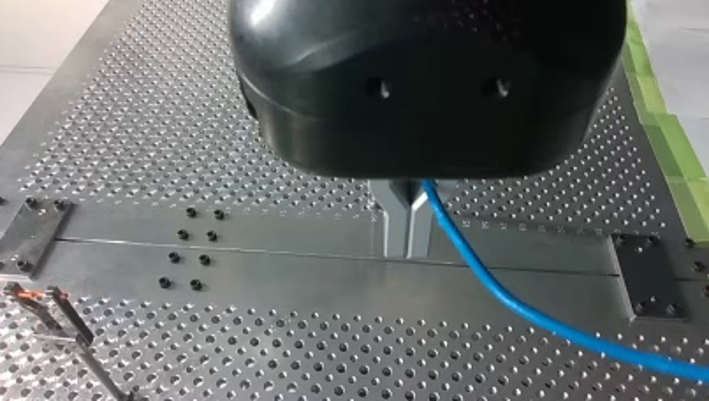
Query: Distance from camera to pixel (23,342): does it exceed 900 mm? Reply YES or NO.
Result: NO.
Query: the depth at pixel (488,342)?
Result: About 477 mm.
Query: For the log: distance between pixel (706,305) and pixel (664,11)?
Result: About 581 mm.
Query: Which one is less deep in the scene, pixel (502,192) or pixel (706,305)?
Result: Pixel (706,305).
